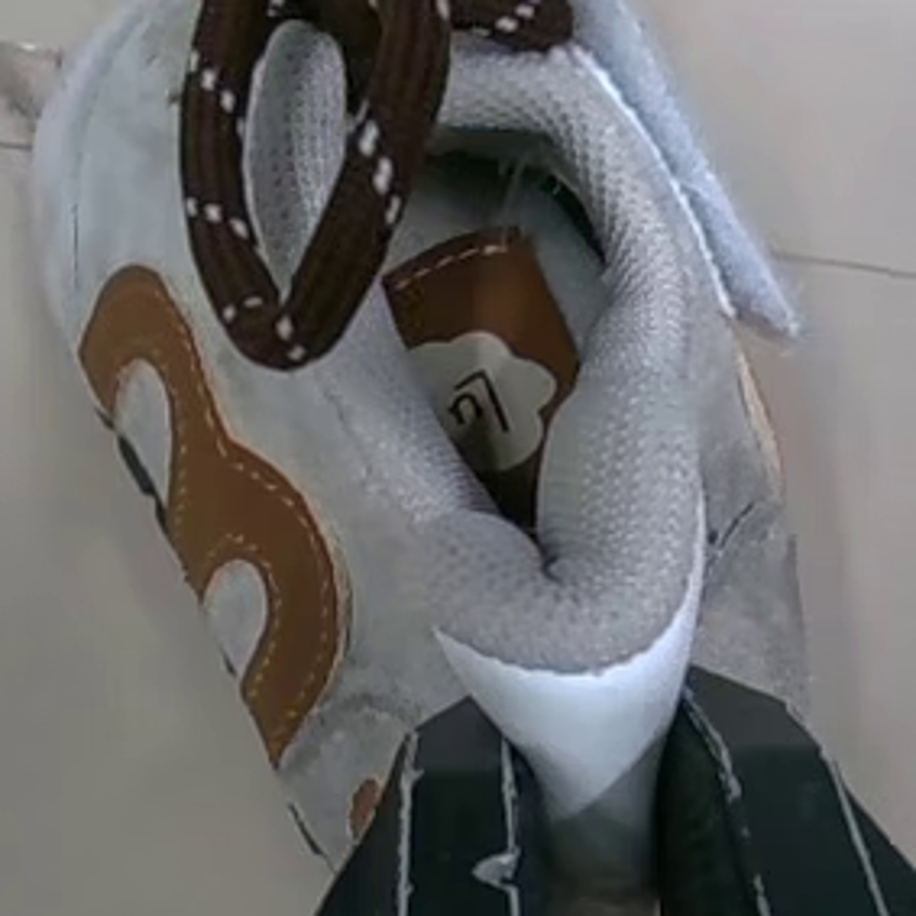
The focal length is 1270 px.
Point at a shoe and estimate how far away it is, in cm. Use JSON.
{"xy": [393, 432], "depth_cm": 10.8}
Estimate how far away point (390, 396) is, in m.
0.109
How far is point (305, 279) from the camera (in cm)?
9.7
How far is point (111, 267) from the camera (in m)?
0.142
